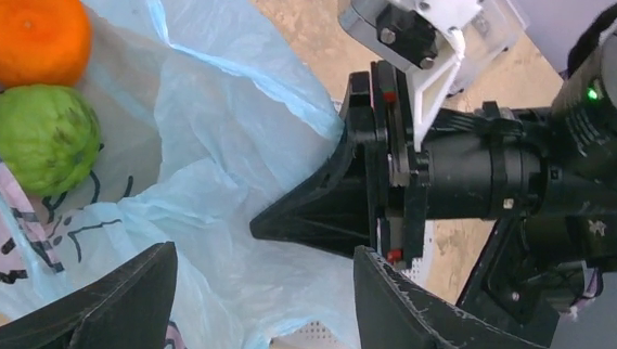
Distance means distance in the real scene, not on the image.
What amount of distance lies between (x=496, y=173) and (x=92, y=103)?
0.973ft

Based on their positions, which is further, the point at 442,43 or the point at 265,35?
the point at 265,35

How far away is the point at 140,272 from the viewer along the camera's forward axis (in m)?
0.111

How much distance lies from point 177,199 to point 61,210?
0.115 meters

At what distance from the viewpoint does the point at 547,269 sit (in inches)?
20.35

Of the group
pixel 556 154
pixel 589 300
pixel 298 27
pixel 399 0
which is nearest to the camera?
pixel 399 0

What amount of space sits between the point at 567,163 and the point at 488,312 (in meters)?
0.331

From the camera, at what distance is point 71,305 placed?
0.091 meters

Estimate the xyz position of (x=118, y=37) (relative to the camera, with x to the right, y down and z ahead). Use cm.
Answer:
(-16.0, -11.5, 38.3)

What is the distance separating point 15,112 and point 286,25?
0.278 meters

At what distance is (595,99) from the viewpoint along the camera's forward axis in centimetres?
16.8

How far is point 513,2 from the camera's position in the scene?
643 millimetres

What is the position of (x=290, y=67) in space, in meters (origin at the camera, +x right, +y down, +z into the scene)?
(-0.010, -0.050, 0.218)

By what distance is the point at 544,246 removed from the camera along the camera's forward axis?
1.677ft

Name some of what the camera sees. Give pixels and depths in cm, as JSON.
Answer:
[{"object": "glossy round orange fruit", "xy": [27, 26], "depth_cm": 29.9}]

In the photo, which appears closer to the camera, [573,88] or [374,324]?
[374,324]

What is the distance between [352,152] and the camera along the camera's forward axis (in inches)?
8.65

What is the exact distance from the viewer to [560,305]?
1.757 ft
